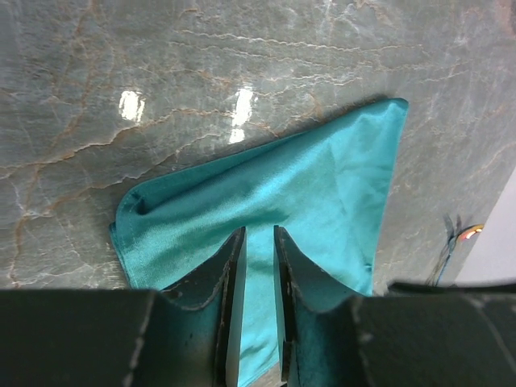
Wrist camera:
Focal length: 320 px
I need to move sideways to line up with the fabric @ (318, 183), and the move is 1.7 inches right.
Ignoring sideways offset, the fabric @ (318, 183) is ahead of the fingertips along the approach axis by 3.0 inches.
